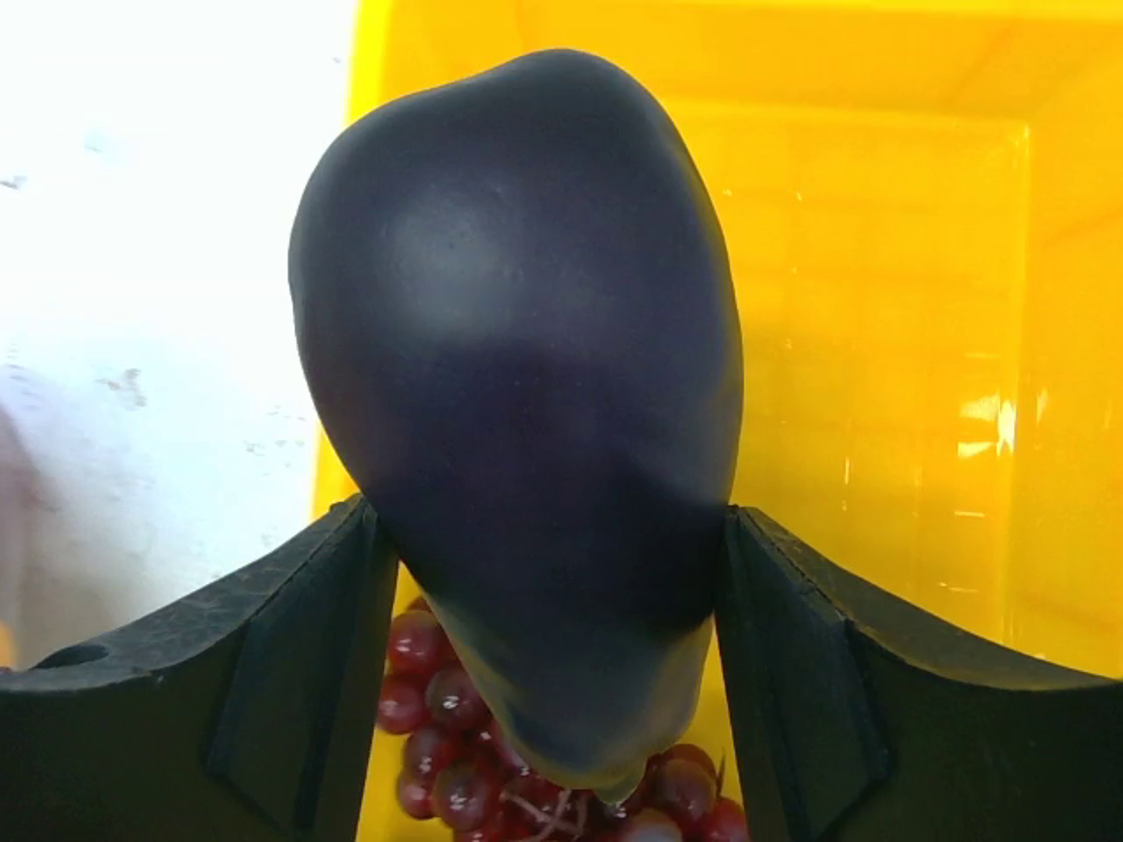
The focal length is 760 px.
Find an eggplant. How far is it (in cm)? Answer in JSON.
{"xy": [511, 267], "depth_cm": 9.6}
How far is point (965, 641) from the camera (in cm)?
8.0
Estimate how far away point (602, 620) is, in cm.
12.3
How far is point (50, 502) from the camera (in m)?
0.30
